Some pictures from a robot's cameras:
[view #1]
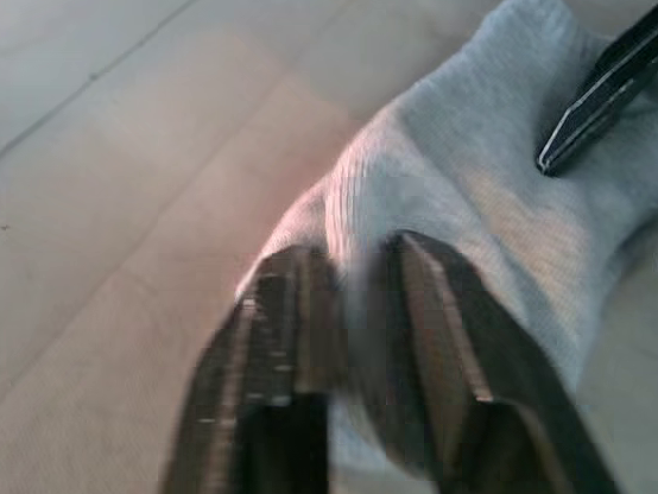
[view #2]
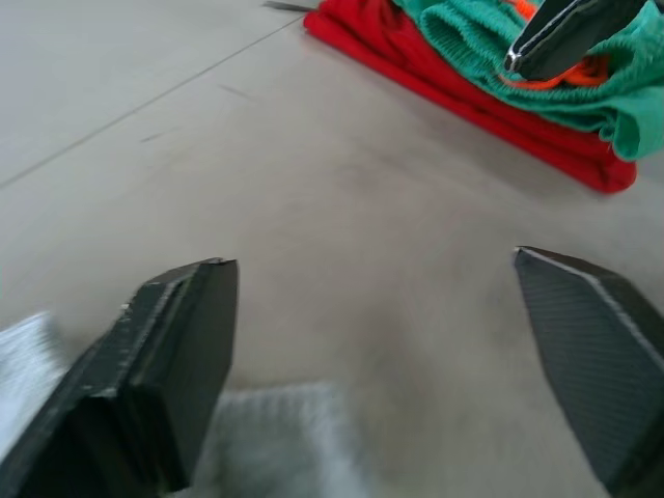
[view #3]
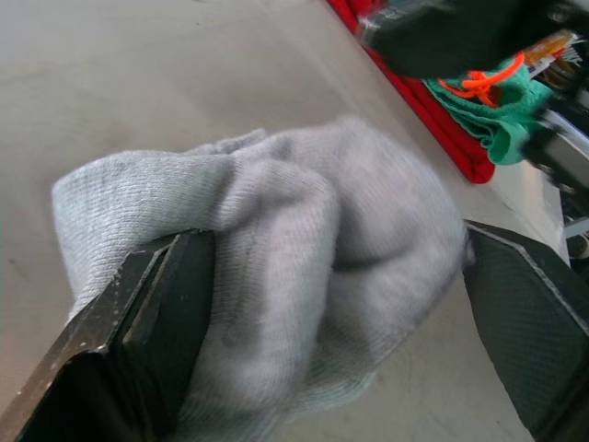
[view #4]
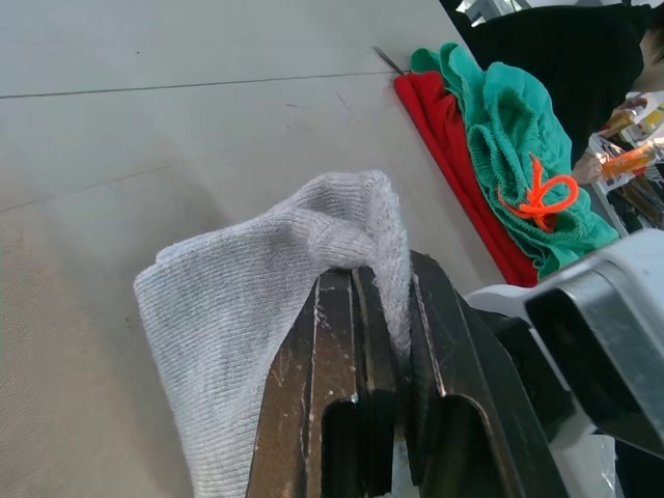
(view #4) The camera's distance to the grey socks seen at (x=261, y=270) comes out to 10.6 cm.
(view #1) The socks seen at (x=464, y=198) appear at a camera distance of 11.7 cm.
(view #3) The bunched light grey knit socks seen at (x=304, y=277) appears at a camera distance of 8.3 cm.
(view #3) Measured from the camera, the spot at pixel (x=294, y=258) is 8.6 cm away.
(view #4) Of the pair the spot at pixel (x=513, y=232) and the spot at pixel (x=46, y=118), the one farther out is the spot at pixel (x=513, y=232).
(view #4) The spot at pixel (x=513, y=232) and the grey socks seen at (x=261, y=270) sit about 29.4 cm from each other.
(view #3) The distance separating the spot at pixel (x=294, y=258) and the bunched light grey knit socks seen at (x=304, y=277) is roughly 0.5 cm.
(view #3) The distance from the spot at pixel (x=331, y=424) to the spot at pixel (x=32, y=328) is 7.5 cm.
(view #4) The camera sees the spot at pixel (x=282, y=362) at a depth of 6.4 cm.
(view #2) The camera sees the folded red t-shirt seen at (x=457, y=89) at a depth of 25.4 cm.
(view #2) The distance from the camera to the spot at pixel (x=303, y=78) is 23.3 cm.
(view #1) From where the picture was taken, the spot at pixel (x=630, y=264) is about 13.3 cm away.
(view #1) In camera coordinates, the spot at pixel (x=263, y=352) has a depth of 6.6 cm.
